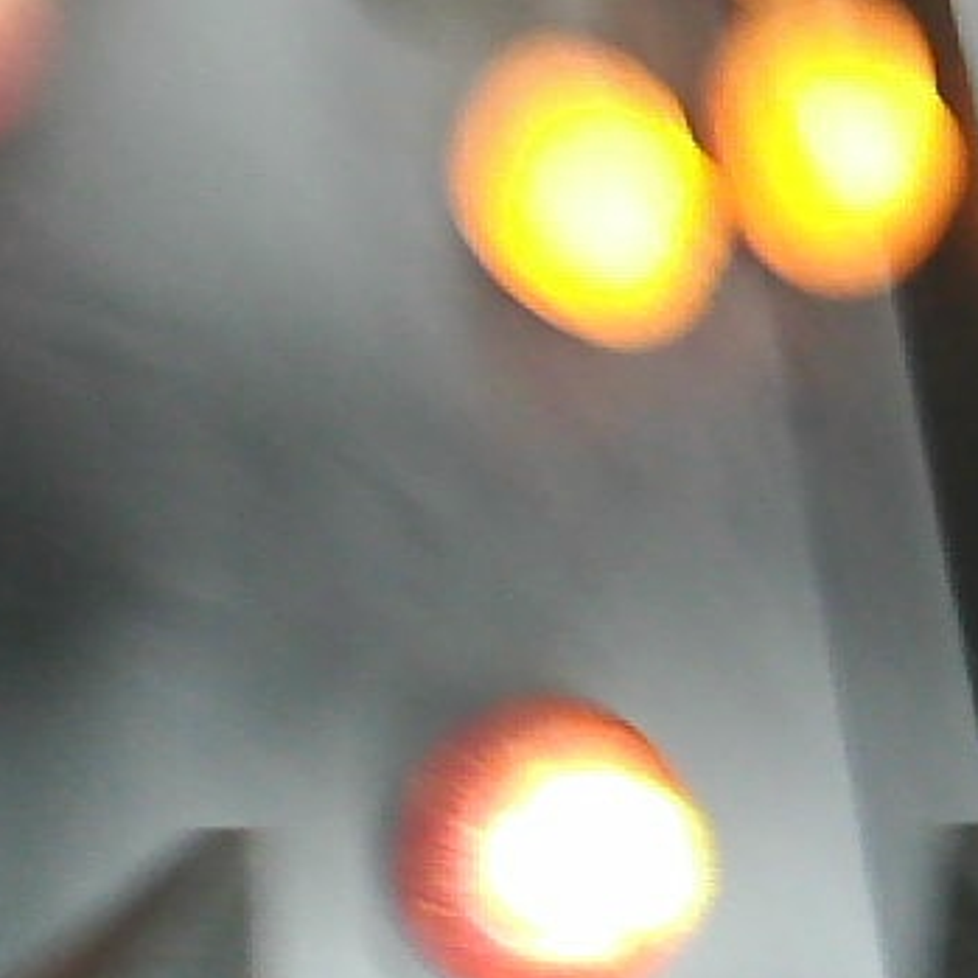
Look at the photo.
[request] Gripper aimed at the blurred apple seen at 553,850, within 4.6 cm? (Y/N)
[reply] N
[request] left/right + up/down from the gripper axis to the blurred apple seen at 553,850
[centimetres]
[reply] 1.1 to the left; 10.3 down
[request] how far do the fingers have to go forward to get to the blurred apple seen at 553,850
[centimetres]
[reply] 18.3
